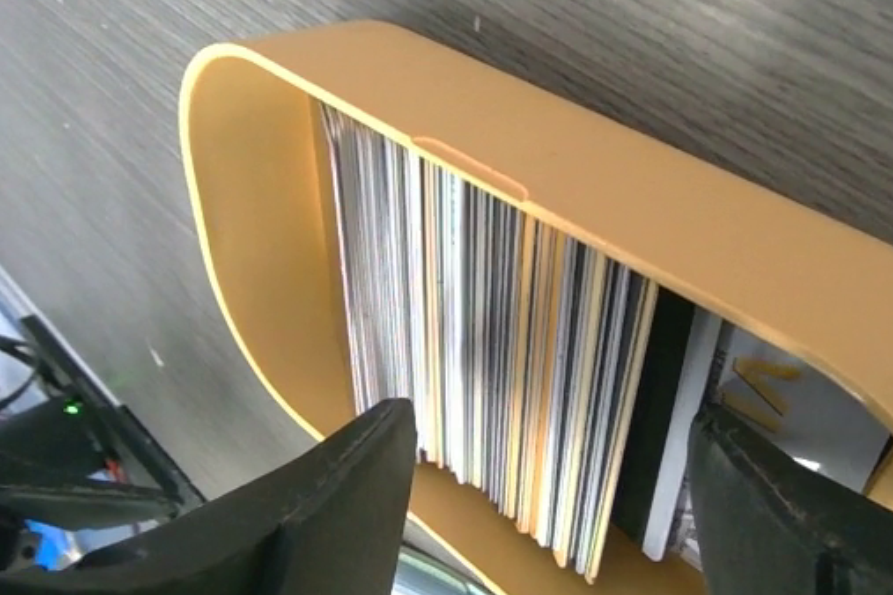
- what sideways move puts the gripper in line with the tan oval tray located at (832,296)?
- right 0.04 m
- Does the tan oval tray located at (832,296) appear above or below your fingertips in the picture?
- above
